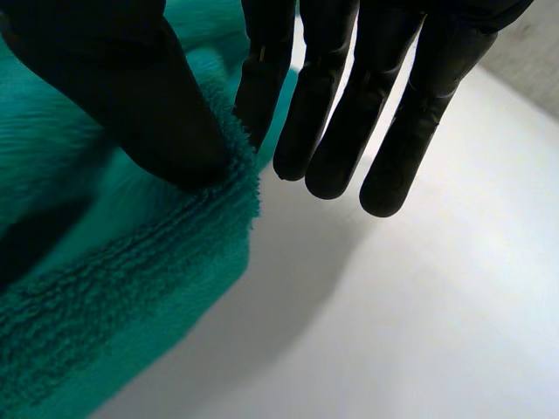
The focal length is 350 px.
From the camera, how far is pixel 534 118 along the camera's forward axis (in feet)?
1.621

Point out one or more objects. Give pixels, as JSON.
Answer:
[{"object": "towel", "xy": [105, 297]}]

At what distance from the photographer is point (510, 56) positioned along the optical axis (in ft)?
1.832

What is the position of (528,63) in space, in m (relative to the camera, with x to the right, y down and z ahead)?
(0.406, -0.231, 0.548)

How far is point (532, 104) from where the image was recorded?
0.562 meters

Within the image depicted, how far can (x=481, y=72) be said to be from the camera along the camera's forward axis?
0.565 meters

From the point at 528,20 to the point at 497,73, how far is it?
8.2 cm

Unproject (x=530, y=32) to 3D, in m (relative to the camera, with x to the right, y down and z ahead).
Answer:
(0.397, -0.272, 0.533)

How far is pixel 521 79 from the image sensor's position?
56.2cm

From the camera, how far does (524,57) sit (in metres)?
0.548

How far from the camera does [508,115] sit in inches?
17.44

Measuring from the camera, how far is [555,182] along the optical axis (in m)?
0.341
